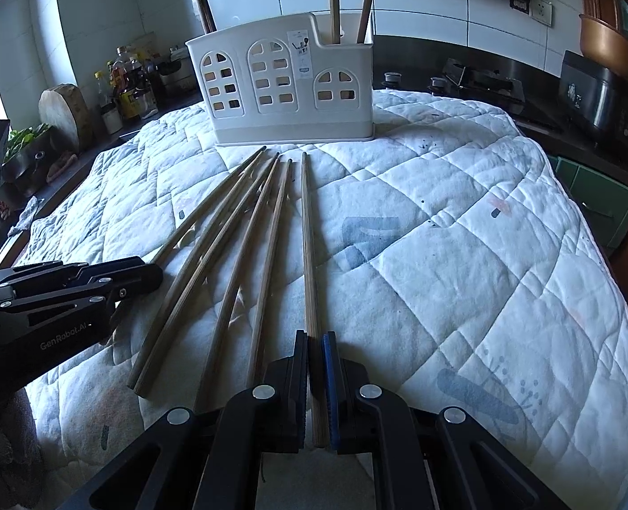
**What's the distance from my viewpoint to the spot at 338,165?**
0.236m

**The spot at 342,390 is it farther from camera than the spot at 404,395?**
No

**the depth at the spot at 531,235?**
0.157m

**Is the spot at 144,162 more than 0.48m from where the picture was taken?**
No

**please estimate depth for the spot at 140,101**
0.647m

